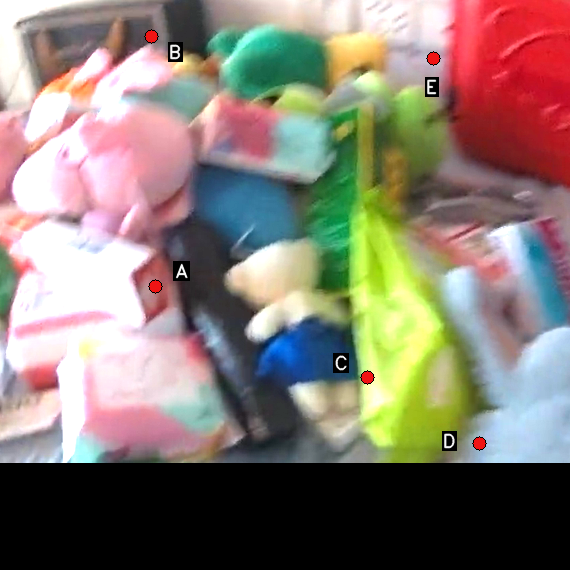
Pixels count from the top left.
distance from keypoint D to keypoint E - 0.57 metres
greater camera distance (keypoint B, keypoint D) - keypoint B
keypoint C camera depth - 0.24 metres
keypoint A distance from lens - 0.28 metres
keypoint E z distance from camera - 0.65 metres
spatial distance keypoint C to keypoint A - 0.13 metres
